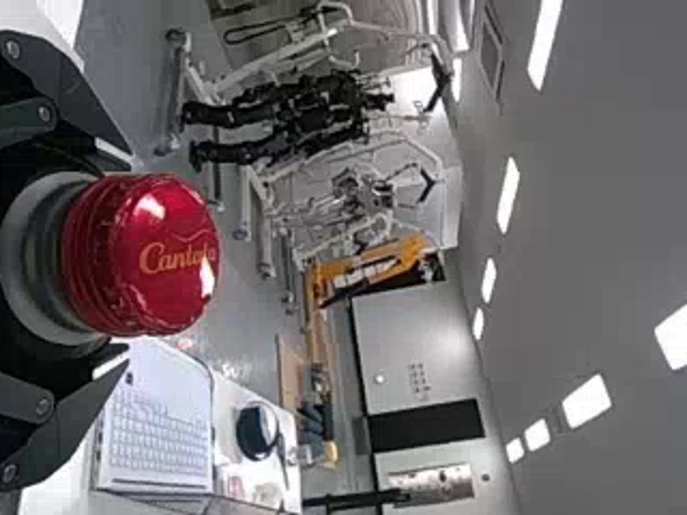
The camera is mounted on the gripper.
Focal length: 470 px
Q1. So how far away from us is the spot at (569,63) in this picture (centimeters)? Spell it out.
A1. three hundred forty-four centimetres

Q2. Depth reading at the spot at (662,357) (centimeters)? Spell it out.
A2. two hundred ninety-two centimetres

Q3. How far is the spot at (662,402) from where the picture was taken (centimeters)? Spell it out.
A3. two hundred ninety-nine centimetres

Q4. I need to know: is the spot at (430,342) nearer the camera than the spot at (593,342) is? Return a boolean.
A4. false

